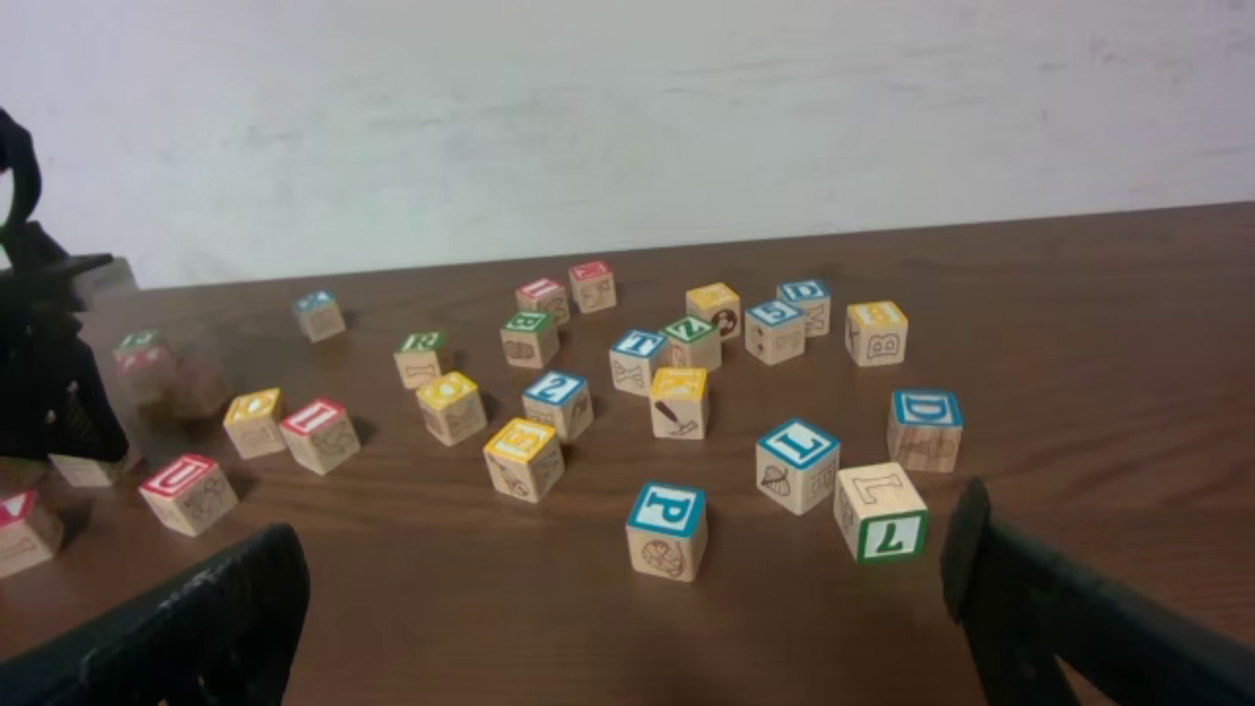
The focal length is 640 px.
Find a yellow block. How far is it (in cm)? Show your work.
Position in the image: (451, 385)
Edges: (424, 400), (468, 378)
Apparent size = √((468 − 424)² + (400 − 378)²) = 49 px
Physical size ≈ 2.9 cm
Depth = focal length × physical size ÷ apparent size = 640 × 2.9 ÷ 49 = 37.9 cm
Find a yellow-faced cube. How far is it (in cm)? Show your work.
Position in the image: (520, 452)
Edges: (496, 488), (554, 430)
Apparent size = √((554 − 496)² + (488 − 430)²) = 82 px
Physical size ≈ 4.7 cm
Depth = focal length × physical size ÷ apparent size = 640 × 4.7 ÷ 82 = 36.7 cm
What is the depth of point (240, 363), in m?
0.52
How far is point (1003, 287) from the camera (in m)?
0.48
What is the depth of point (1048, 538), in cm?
28.8
